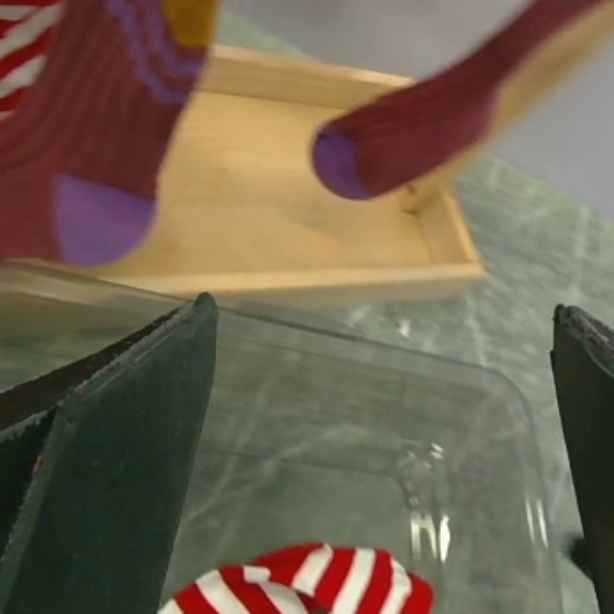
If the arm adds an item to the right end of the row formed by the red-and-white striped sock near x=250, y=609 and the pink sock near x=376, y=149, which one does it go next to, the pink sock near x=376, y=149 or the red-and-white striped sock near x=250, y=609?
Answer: the pink sock
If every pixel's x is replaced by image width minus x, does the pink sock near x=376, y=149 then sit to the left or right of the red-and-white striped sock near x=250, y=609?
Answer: left
